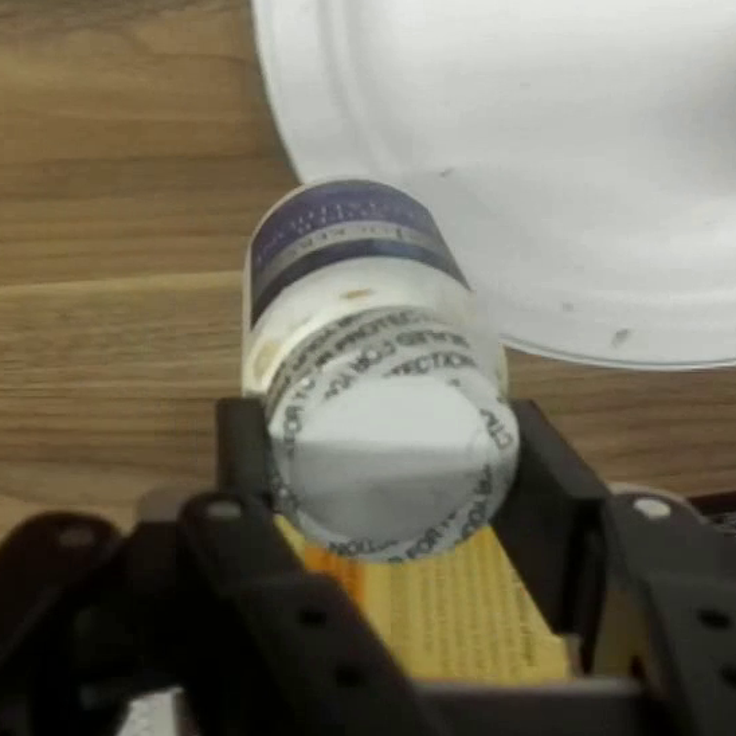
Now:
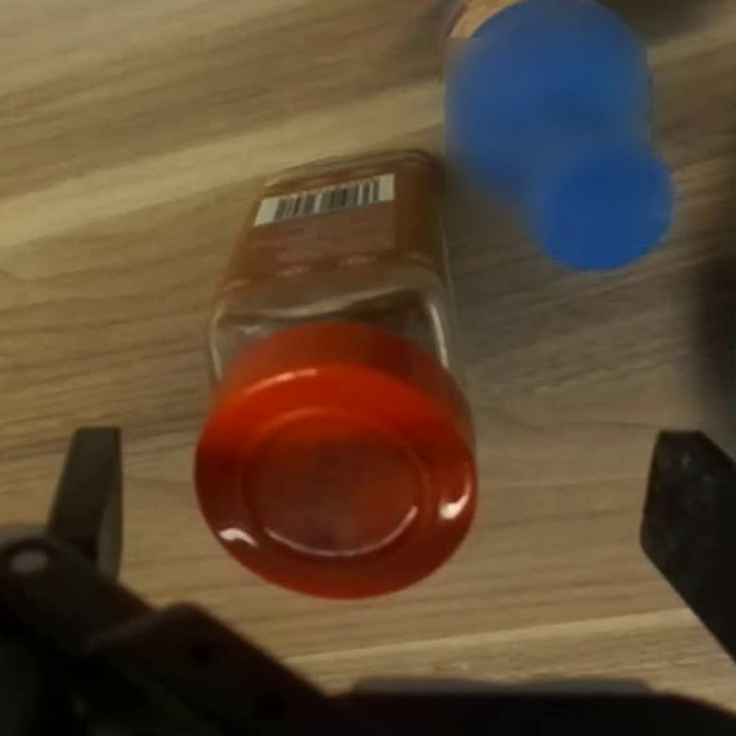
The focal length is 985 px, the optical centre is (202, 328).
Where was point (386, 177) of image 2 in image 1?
out of view
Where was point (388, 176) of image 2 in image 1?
out of view
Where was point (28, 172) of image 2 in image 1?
out of view
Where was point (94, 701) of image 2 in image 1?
on the gripper
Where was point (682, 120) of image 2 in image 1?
out of view
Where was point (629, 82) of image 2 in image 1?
out of view
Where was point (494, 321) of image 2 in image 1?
out of view
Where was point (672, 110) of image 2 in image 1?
out of view
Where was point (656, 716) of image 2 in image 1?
on the gripper
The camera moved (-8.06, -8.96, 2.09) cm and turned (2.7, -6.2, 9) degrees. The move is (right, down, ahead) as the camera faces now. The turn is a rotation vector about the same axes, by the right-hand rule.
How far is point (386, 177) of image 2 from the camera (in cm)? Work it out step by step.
Match in image 1: out of view, so can't triangulate
Estimated depth ≈ 21.5 cm
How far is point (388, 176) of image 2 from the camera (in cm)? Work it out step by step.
Match in image 1: out of view, so can't triangulate
Estimated depth ≈ 21.7 cm
